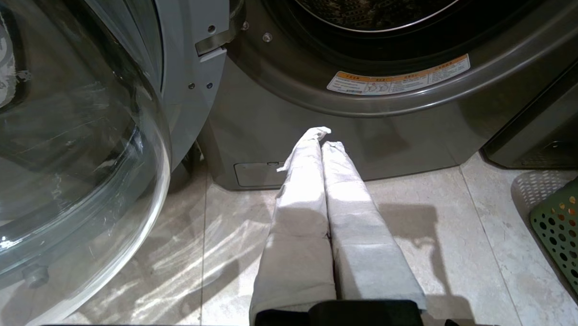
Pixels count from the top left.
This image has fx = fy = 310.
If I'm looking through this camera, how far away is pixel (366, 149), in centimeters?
Approximately 63.9 cm
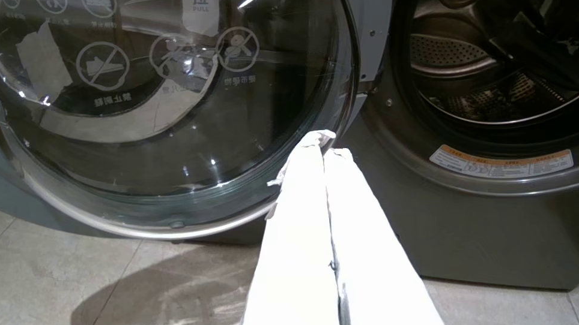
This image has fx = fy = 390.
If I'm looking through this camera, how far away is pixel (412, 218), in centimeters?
Approximately 75.8 cm
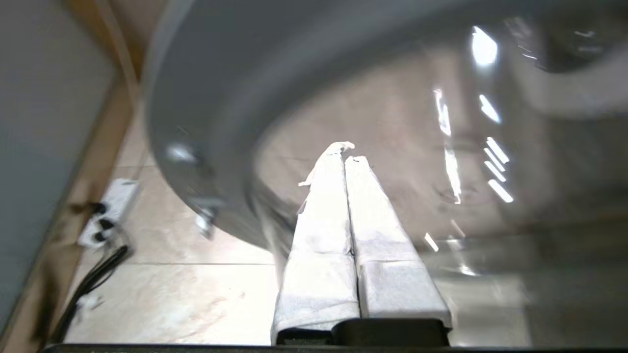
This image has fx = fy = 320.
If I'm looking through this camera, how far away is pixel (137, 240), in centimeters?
Approximately 101.8 cm
